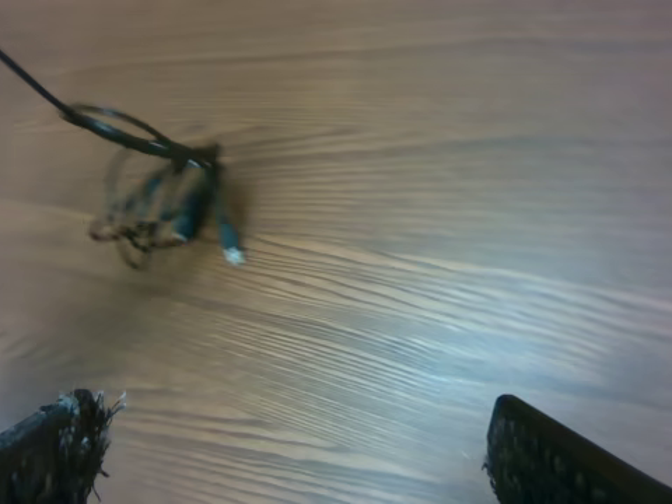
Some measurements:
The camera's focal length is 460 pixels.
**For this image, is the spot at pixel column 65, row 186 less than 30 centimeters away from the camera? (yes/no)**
No

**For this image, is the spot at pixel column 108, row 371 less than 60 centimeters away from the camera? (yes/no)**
Yes

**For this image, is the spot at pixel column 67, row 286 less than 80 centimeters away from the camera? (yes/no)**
Yes

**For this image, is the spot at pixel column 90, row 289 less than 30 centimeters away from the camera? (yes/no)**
No

